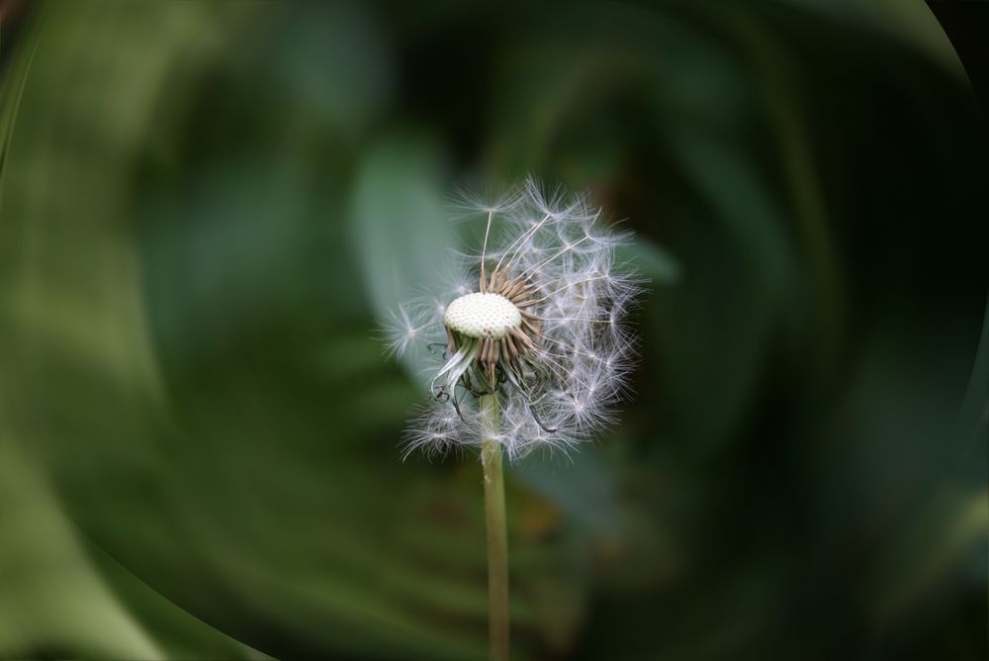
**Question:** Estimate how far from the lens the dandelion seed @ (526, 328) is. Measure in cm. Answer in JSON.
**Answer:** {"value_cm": 19.9}

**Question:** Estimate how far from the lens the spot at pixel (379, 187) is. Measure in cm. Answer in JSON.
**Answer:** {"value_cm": 25.6}

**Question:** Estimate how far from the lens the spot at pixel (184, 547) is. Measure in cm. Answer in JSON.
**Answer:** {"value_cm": 22.3}

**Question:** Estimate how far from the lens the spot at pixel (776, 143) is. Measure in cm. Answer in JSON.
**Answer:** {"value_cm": 24.2}

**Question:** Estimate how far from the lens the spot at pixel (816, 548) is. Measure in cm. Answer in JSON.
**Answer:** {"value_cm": 23.4}

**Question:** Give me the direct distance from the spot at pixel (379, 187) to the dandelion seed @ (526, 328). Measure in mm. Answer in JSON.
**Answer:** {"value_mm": 67}

